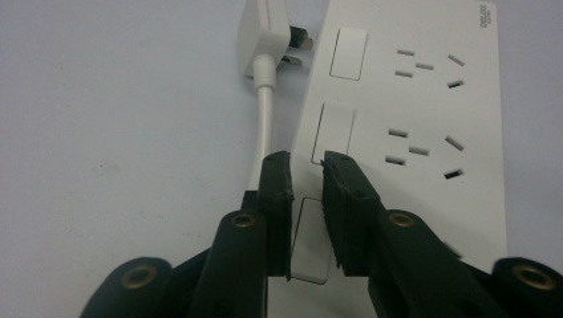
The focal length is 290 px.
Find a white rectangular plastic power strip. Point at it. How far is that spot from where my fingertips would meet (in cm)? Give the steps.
Where the fingertips would meet: pixel (303, 175), depth ≈ 11.2 cm
White rectangular plastic power strip: pixel (401, 107), depth ≈ 12.7 cm
Forward = object depth - fingertip depth = 12.7 - 11.2 = 1.5 cm
Right of the fingertips ≈ 4.4 cm
Down from the fingertips ≈ -2.9 cm
Total distance = √(forward² + right² + down²) = √(1.5² + 4.4² + (-2.9)²) = 5.5 cm
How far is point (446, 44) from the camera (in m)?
0.139
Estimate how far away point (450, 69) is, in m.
0.134
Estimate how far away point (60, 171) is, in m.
0.148
